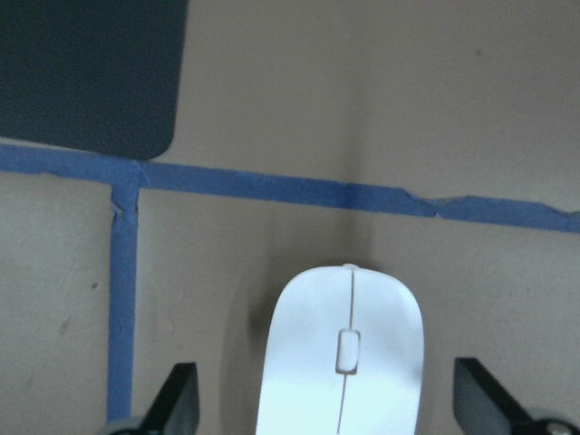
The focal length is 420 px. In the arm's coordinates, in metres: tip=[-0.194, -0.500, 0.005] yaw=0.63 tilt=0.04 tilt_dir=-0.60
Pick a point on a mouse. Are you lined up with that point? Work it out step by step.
Mouse: at (343, 372)
Spot straight below the gripper: (322, 369)
Error right in the picture ~ 0.006 m
Error up in the picture ~ 0.005 m
Picture right, in the arm's axes = (cos(yaw), sin(yaw)) = (cos(0.63), sin(0.63)) = (0.808, 0.589)
Picture up, in the arm's axes = (-sin(yaw), cos(yaw)) = (-0.589, 0.808)
Move = error right * picture right + error up * picture up = 0.006 * (0.808, 0.589) + 0.005 * (-0.589, 0.808) = (0.002, 0.008) m
Goal = tip + move = (-0.194, -0.500) + (0.002, 0.008) = (-0.192, -0.492) m
Length of the move = sqrt(0.002**2 + 0.008**2) = 0.008 m
Lined up (within 0.02 m)? 0.008 < 0.02, so yes
